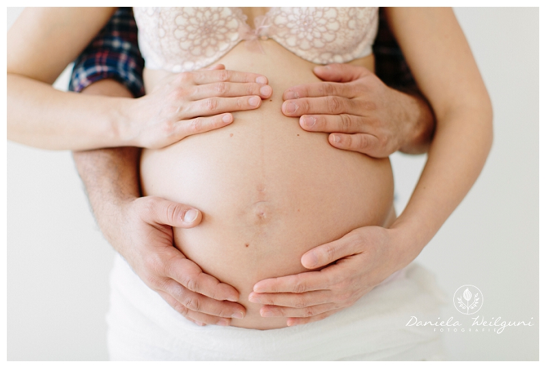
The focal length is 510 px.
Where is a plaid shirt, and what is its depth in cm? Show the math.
Position in the image: (131, 65)
Edges: (79, 56), (404, 59)
Size in the image = sqrt((404 - 79)^2 + (59 - 56)^2) = 325 px
Actual size ≈ 45.7 cm
Distance = focal length * actual size / size in the image = 510 * 45.7 / 325 = 71.7 cm
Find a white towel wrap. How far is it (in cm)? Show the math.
Position in the image: (295, 343)
Edges: (109, 329), (437, 332)
Size in the image = sqrt((437 - 109)^2 + (332 - 329)^2) = 328 px
Actual size ≈ 39.5 cm
Distance = focal length * actual size / size in the image = 510 * 39.5 / 328 = 61.4 cm
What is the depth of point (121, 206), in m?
0.59
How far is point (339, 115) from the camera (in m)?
0.58
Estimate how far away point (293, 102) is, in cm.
57.1
